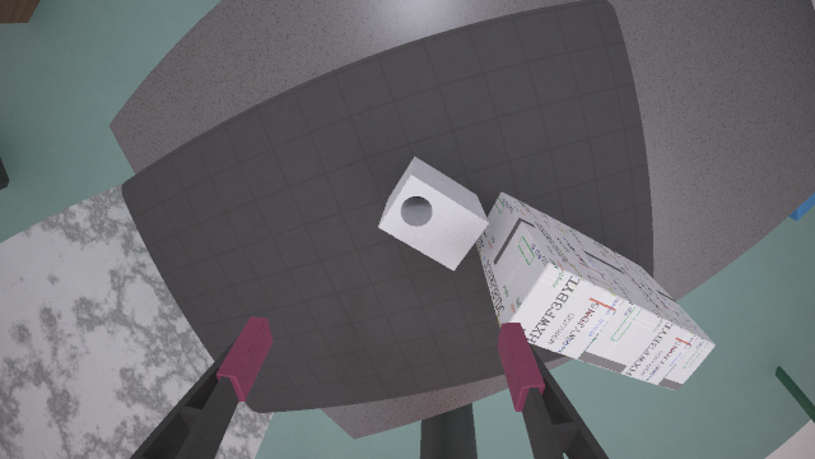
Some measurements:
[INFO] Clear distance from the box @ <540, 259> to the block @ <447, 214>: 0.02 m
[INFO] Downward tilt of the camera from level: 68°
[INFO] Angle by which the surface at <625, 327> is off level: 0°
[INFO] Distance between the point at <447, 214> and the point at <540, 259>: 0.08 m
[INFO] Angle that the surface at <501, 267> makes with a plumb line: 0°
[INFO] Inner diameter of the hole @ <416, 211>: 0.02 m
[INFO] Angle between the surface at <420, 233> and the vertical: 90°
